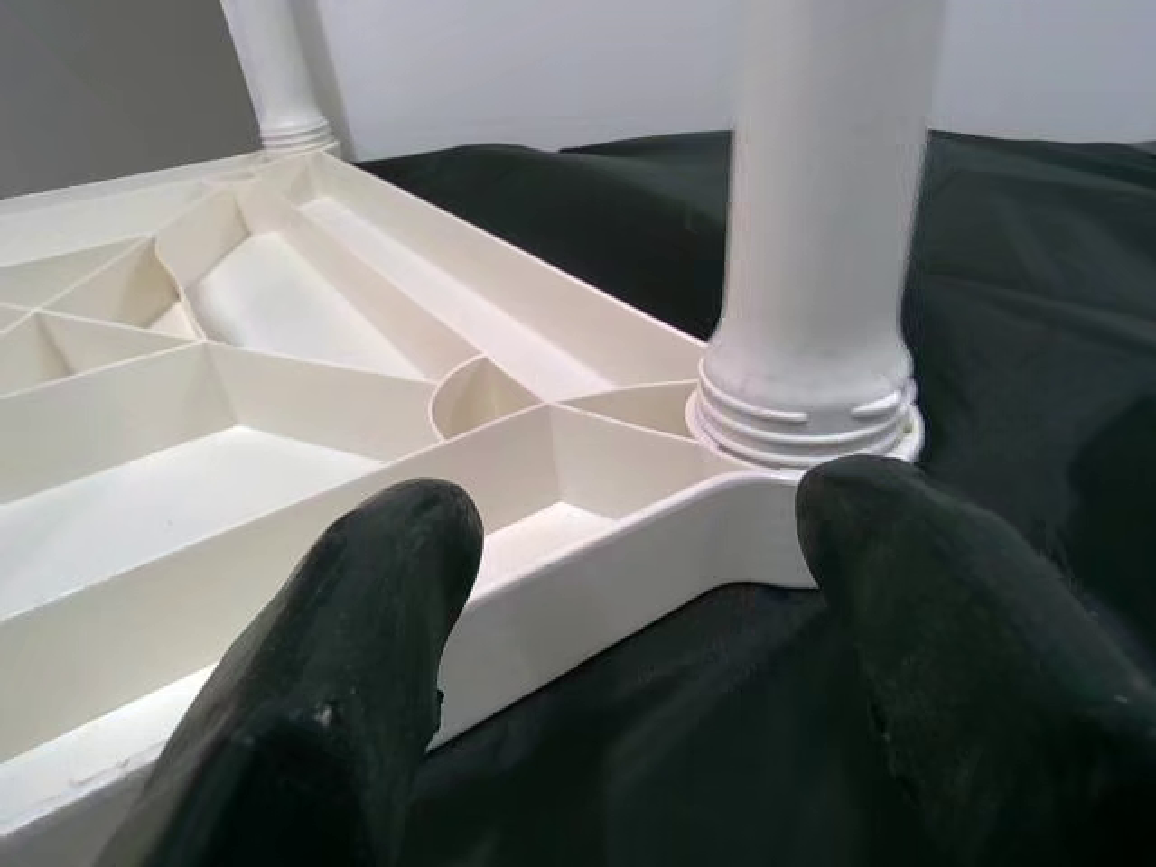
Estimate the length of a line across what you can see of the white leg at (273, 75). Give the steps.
Physical span ≈ 4.5 cm
Edge pixels: (247, 83), (306, 66)
Span in pixels = sqrt((306 - 247)^2 + (83 - 66)^2) = 61 px
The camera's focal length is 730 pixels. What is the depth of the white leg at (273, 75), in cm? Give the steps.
Depth = focal length * physical span / span in pixels = 730 * 4.5 / 61 = 53.9 cm
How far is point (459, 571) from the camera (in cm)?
9.2
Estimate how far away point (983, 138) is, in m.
0.454
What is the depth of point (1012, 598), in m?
0.063
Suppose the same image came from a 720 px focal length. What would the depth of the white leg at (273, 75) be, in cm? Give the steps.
Depth = focal length * physical span / span in pixels = 720 * 4.5 / 61 = 53.1 cm
